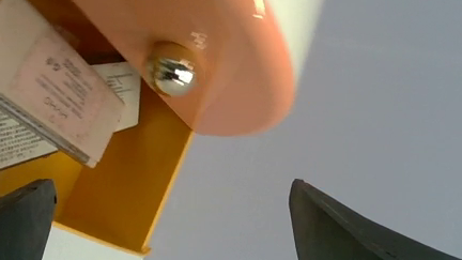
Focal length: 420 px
- Tell me whether the jaws would still fall short of the open yellow drawer at (148, 189) once pushed 200 millimetres along their axis.
- No.
- To get my fingers lined up with the open yellow drawer at (148, 189), which way and how far do I move sideways? Roughly is fine.
- It's 20 millimetres to the left.
